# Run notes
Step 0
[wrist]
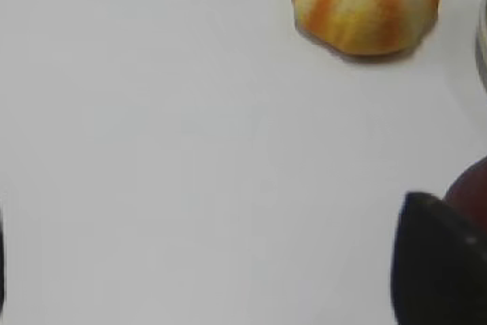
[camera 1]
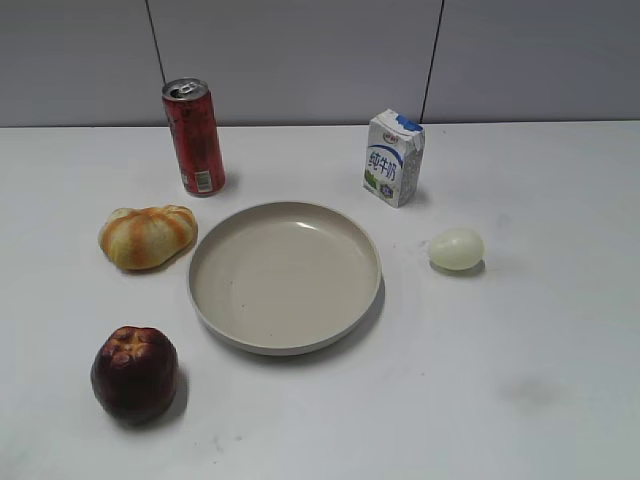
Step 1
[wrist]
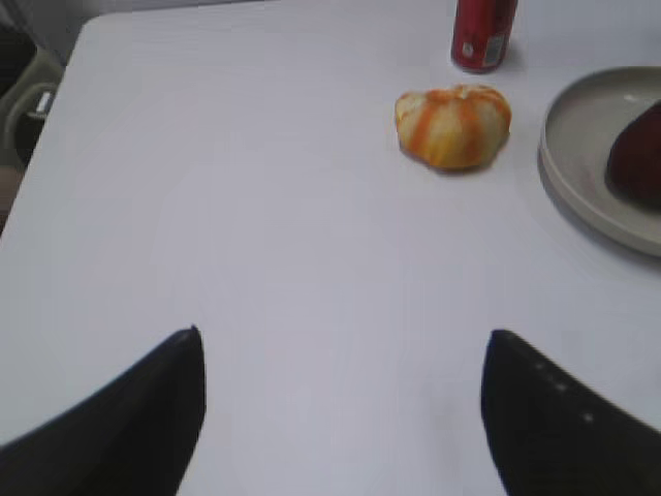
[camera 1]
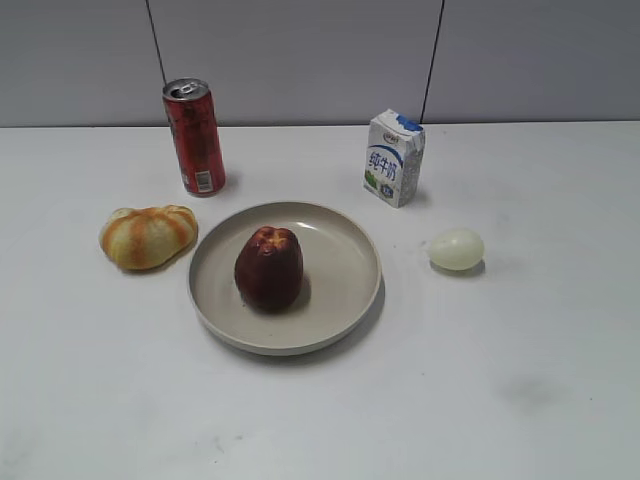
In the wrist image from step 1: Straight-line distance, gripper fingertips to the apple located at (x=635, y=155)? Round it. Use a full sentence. The apple located at (x=635, y=155) is located 14 inches from the end effector's fingertips.
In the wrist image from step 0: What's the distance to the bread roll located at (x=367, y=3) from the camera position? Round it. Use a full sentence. The estimated depth of the bread roll located at (x=367, y=3) from the camera is 18 inches.
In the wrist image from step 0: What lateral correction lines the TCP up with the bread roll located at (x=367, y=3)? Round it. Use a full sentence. The lateral move that lines the hand up with the bread roll located at (x=367, y=3) is 5 inches right.
